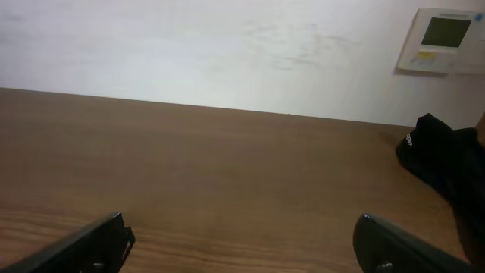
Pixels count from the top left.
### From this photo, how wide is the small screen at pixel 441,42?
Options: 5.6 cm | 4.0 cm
5.6 cm

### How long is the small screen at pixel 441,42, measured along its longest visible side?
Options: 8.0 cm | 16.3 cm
8.0 cm

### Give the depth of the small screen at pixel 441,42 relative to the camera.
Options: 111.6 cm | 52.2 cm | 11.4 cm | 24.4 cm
52.2 cm

